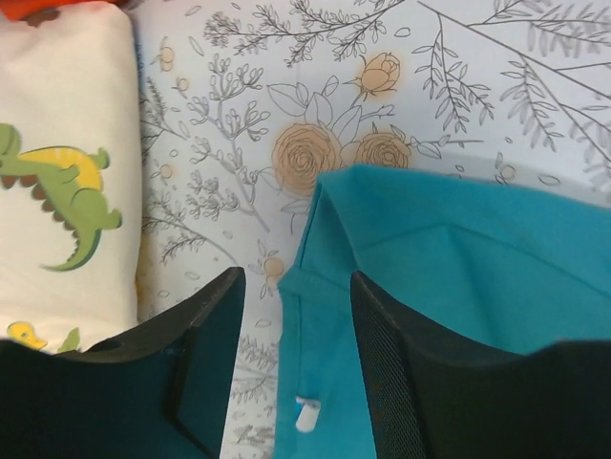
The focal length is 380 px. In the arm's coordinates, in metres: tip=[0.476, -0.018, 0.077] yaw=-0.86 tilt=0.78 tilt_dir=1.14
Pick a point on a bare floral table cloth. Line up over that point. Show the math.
Bare floral table cloth: at (263, 98)
Spot straight below the gripper: (333, 249)
Error right in the image ≈ -0.043 m
Error up in the image ≈ 0.079 m
Image right, in the arm's axes = (cos(yaw), sin(yaw)) = (cos(-0.86), sin(-0.86)) = (0.652, -0.758)
Image up, in the arm's axes = (-sin(yaw), cos(yaw)) = (0.758, 0.652)
Move = error right × image right + error up × image up = -0.043 × (0.652, -0.758) + 0.079 × (0.758, 0.652) = (0.032, 0.084) m
Goal = tip + move = (0.476, -0.018) + (0.032, 0.084) = (0.508, 0.066) m
Length of the move = √(0.032² + 0.084²) = 0.090 m
Lined up already (within 0.02 m)? 0.090 ≥ 0.02, so no
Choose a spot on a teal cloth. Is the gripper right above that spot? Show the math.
Teal cloth: at (506, 265)
Spot straight below the gripper: (333, 249)
Error right in the image ≈ 0.081 m
Error up in the image ≈ 0.000 m
Image right, in the arm's axes = (cos(yaw), sin(yaw)) = (cos(-0.86), sin(-0.86)) = (0.652, -0.758)
Image up, in the arm's axes = (-sin(yaw), cos(yaw)) = (0.758, 0.652)
Move = error right × image right + error up × image up = 0.081 × (0.652, -0.758) + 0.000 × (0.758, 0.652) = (0.053, -0.061) m
Goal = tip + move = (0.476, -0.018) + (0.053, -0.061) = (0.529, -0.079) m
Length of the move = √(0.053² + (-0.061)²) = 0.081 m
Lined up (within 0.02 m)? 0.081 ≥ 0.02, so no
